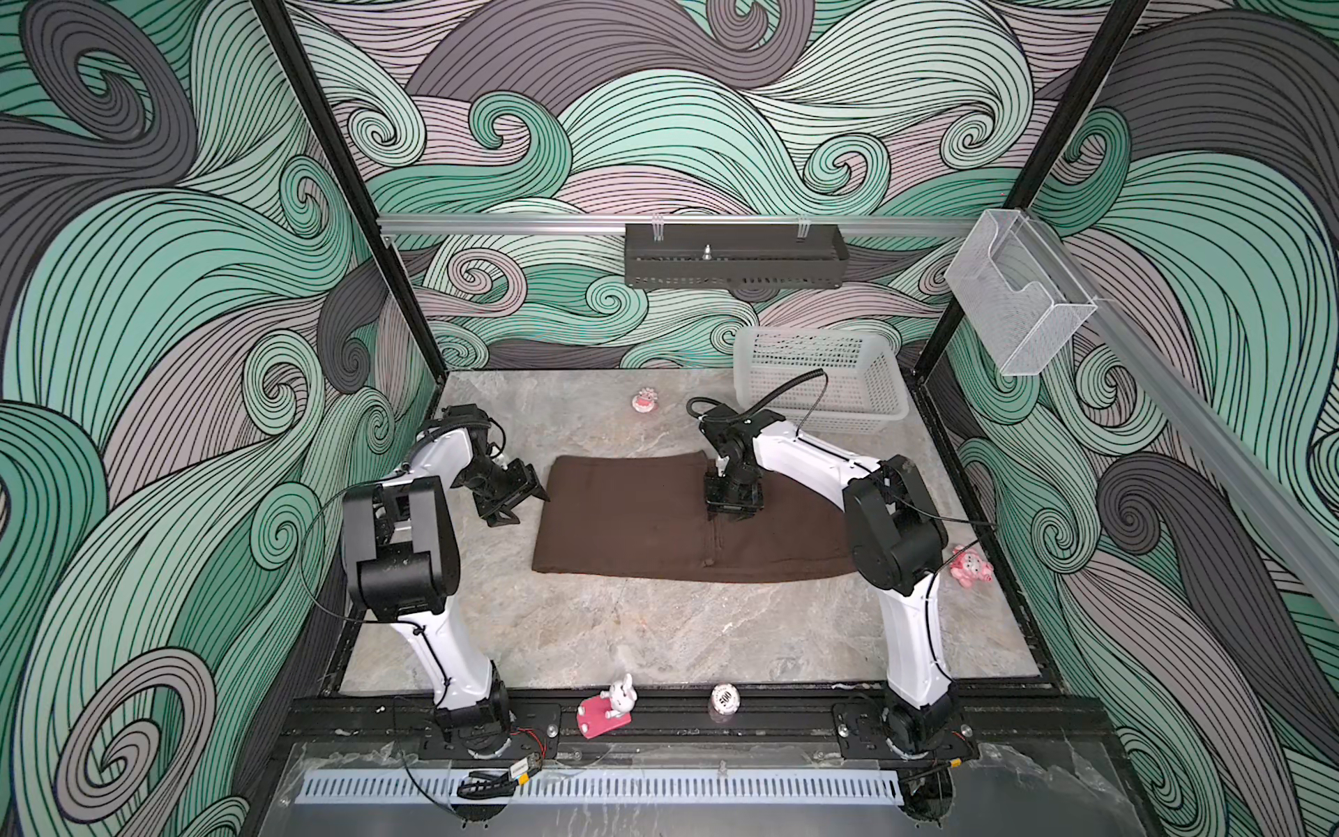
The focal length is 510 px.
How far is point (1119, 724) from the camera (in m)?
0.749
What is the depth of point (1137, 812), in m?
0.686
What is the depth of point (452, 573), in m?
0.531
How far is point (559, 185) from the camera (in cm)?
94.3
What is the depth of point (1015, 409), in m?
0.976
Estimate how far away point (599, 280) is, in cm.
111.0
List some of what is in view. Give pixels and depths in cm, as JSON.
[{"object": "small pink white cupcake toy", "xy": [646, 401], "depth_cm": 114.8}, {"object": "black front mounting rail", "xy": [1018, 721], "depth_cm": 76.7}, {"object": "white slotted cable duct", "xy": [752, 786], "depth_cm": 70.9}, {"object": "pink card with bunny figure", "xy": [609, 711], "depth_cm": 72.0}]
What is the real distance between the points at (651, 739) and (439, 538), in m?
0.480
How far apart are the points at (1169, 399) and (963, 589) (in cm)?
42.5
